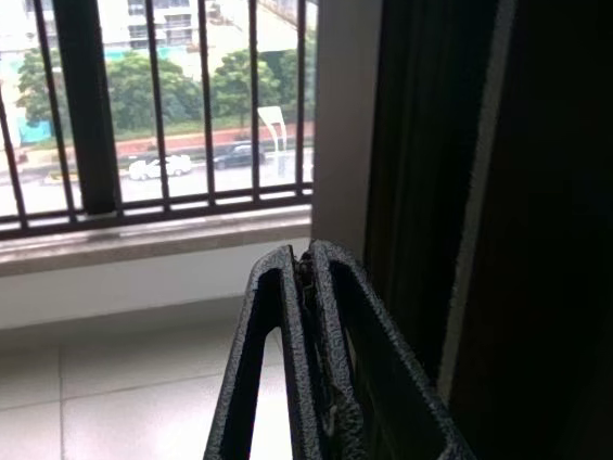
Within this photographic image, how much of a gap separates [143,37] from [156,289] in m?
0.683

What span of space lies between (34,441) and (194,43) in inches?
43.82

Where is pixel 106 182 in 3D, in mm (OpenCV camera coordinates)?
(-578, -133, 1979)

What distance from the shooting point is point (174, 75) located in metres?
1.941

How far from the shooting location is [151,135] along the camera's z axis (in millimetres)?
2000

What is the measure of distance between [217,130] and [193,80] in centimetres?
16.7

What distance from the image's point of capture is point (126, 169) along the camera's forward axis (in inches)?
79.18

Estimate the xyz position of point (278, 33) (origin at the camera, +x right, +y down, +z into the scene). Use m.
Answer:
(-0.087, -0.542, 1.987)

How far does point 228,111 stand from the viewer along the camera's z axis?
2.044 metres

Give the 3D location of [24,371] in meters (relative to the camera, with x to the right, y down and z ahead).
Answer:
(-0.748, 0.374, 1.763)

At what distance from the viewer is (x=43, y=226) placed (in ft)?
6.425

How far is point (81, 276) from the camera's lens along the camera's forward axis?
186.0 cm

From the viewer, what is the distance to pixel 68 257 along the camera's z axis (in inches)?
71.74

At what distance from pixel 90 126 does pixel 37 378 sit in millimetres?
700

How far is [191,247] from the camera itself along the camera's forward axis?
76.62 inches

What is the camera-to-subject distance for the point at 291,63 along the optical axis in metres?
2.033

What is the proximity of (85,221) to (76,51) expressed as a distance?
473 mm
